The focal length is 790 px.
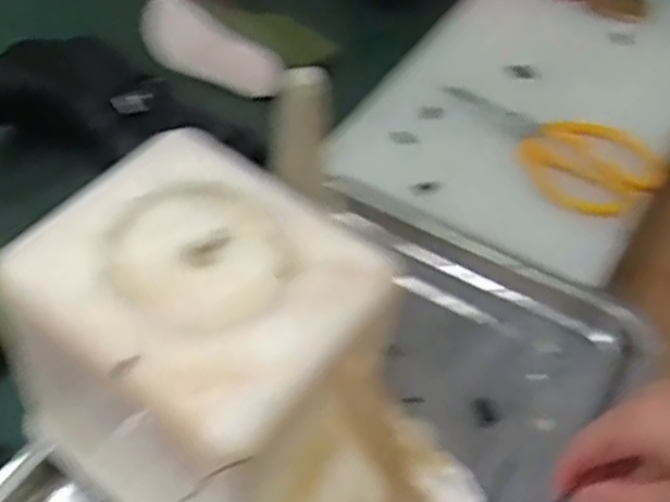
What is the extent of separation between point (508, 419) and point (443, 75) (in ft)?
1.195

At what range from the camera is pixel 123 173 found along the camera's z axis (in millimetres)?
380

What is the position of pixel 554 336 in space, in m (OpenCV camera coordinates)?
(0.151, 0.059, 0.551)

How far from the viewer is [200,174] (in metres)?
0.383

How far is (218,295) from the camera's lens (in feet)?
1.131

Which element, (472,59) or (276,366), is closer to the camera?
(276,366)

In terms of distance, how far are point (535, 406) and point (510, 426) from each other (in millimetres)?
23

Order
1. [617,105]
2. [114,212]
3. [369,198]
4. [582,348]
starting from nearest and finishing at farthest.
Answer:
1. [114,212]
2. [582,348]
3. [369,198]
4. [617,105]

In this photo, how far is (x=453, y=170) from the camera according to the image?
65.9cm

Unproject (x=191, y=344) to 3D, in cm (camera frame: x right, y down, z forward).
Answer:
(-5.9, 3.9, 32.7)

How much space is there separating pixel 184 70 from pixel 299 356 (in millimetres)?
539

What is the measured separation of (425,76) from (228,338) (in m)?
0.476

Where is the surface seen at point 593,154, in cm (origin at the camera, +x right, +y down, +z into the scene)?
(21.4, -8.0, 66.6)

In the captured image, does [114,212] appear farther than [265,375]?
Yes

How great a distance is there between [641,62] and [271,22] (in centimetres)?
35.4

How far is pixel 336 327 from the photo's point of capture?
0.342 meters

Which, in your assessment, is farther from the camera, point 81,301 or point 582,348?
point 582,348

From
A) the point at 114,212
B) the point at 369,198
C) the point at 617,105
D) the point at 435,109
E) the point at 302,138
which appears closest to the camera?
the point at 114,212

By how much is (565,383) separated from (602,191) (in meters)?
0.185

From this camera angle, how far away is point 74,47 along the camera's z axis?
677mm

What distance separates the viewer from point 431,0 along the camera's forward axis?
0.819 meters

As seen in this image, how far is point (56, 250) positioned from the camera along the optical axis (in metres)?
0.354

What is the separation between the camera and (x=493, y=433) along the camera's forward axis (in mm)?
499
